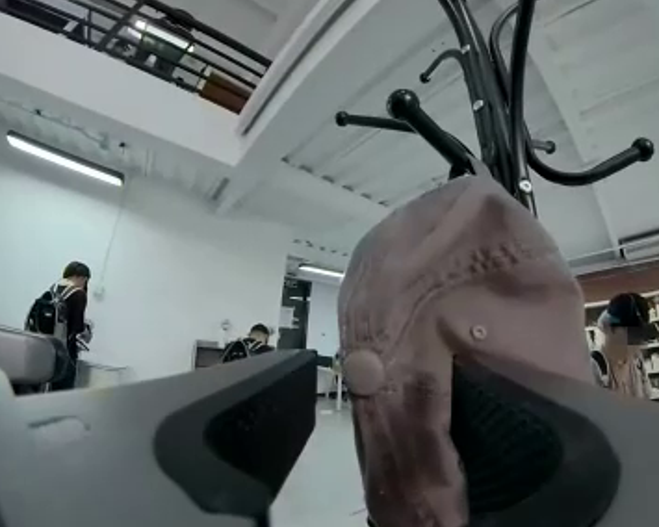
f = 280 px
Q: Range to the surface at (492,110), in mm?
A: 212 mm
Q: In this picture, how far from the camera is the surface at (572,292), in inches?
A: 4.1 in
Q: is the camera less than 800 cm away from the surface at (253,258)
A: yes
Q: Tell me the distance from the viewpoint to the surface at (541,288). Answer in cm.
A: 10.8 cm
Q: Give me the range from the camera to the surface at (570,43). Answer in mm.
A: 800 mm
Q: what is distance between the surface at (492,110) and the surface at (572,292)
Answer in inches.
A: 7.8 in
